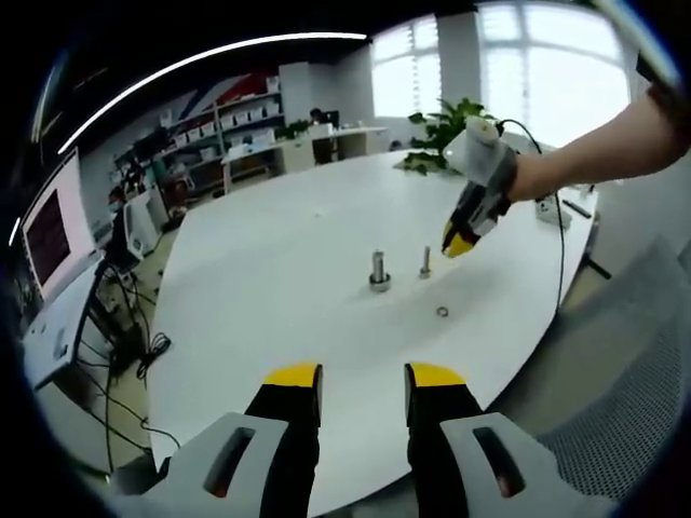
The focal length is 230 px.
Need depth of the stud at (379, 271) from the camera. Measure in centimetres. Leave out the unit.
35.7
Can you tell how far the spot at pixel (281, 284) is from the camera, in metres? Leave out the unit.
0.408
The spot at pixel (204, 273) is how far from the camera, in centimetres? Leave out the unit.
45.8
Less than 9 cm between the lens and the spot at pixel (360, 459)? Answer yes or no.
No.
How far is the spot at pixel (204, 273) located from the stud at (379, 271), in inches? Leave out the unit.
16.3
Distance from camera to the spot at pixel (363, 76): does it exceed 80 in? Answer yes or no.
Yes.
